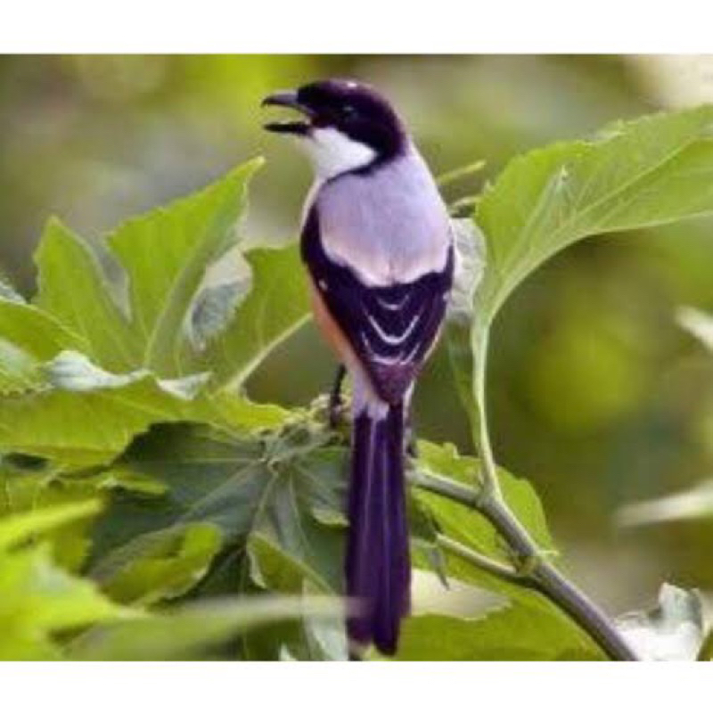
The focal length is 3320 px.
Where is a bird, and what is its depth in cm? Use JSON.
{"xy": [373, 315], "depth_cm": 134.1}
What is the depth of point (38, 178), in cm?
174.2
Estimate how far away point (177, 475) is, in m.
1.21
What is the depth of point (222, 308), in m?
1.29
